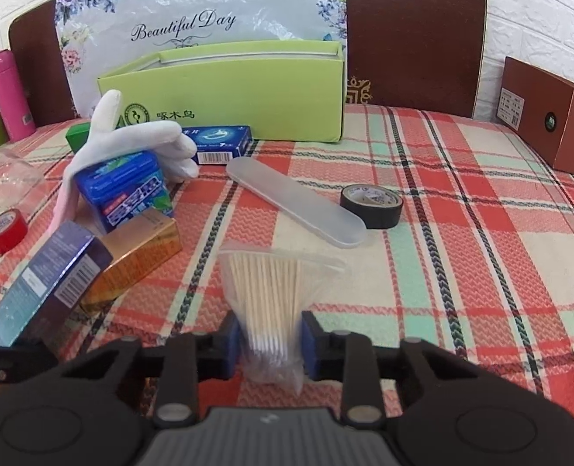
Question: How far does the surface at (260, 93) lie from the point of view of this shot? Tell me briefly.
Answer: About 29.9 centimetres from the camera.

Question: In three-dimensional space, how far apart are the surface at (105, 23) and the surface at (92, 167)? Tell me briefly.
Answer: Close to 38.3 centimetres.

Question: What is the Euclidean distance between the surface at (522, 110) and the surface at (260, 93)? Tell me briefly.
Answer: Estimated: 36.9 centimetres.

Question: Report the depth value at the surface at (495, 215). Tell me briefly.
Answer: Maybe 24.1 centimetres.

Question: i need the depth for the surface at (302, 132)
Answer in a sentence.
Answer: It's 32.2 centimetres away.

